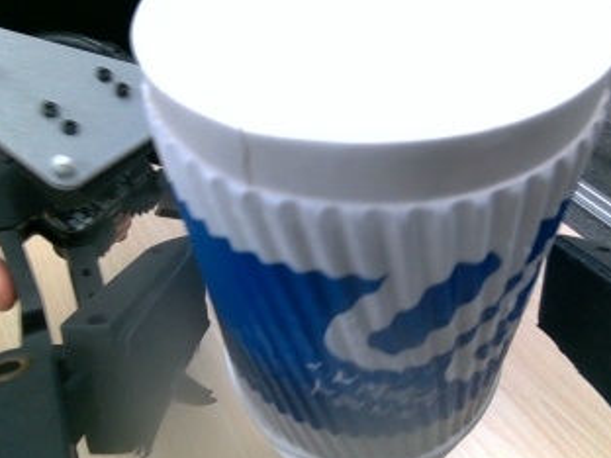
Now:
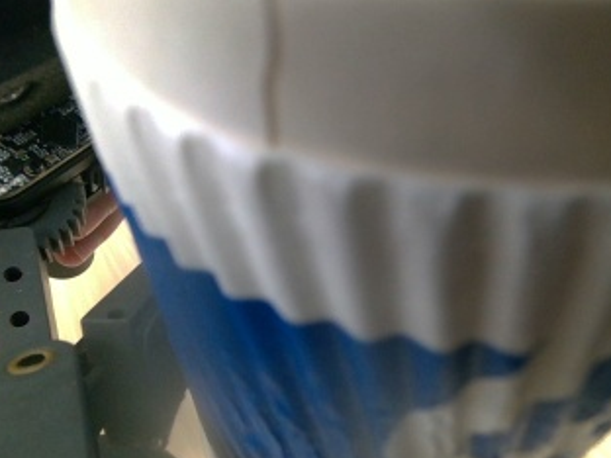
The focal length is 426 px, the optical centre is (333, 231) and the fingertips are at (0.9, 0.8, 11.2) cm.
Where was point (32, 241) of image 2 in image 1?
[94, 253]
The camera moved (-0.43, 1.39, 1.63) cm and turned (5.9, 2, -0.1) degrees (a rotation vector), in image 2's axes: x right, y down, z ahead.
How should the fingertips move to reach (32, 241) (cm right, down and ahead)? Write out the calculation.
Same point in image 1: (94, 253)
Lens distortion: small
With the camera's turn undone = (94, 253) rotated by (-5.9, -2, 0.1) degrees = (71, 298)
Shift in y = 298 - 241 = 57 px
Pixels from centre = 298 - 231 = 67 px
Depth = (focal length × move down - pixels from centre × move ahead) / shift = (426 × 1.39 - 67 × 1.63) / 57 = (592.14 - 109.21) / 57 = 482.93 / 57 = 8.5 cm
Right of the camera = (x - centre x) × depth / focal length = (32 - 333) × 8.5 / 426 = -6.0 cm
Down from the camera = (y - centre y) × depth / focal length = (241 - 231) × 8.5 / 426 = 0.2 cm
From the fingertips = (right, down, depth) - fingertips = (-6.0, 0.2, 8.5) - (0.9, 0.8, 11.2) = (-6.9, -0.6, -2.7) cm
Would the fingertips close on that exact spot? no
